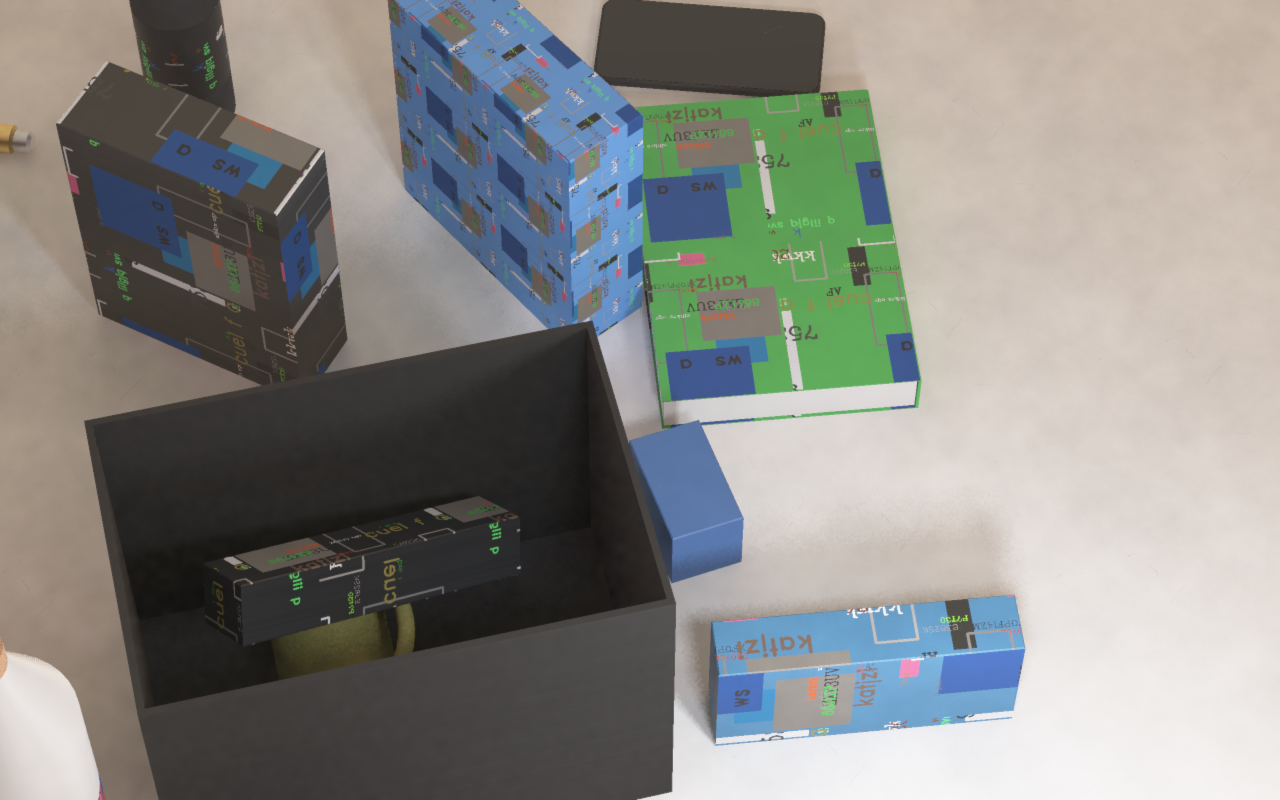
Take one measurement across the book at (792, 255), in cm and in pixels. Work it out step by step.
Physical size: about 17.0 cm
Edge pixels: (642, 268), (896, 247)
Size in pixels = sqrt((896 - 642)^2 + (268 - 247)^2) = 255 px
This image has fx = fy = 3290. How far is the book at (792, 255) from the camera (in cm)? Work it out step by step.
Distance = focal length * physical size / size in pixels = 3290 * 17.0 / 255 = 219.3 cm
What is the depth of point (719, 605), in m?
2.07
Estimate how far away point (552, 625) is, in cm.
180.8
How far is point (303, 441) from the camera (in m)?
1.95
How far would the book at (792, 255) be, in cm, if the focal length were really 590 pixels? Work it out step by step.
Distance = focal length * physical size / size in pixels = 590 * 17.0 / 255 = 39.3 cm
